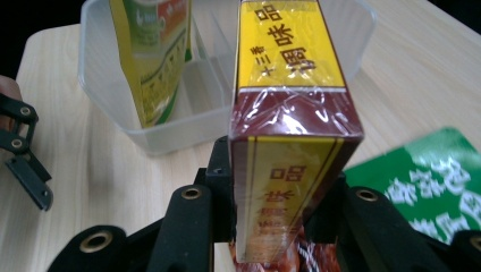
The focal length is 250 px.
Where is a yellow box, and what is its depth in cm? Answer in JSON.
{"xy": [292, 130], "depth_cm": 4.6}
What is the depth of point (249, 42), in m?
0.060
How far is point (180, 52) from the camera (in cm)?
21.8
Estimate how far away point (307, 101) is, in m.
0.050
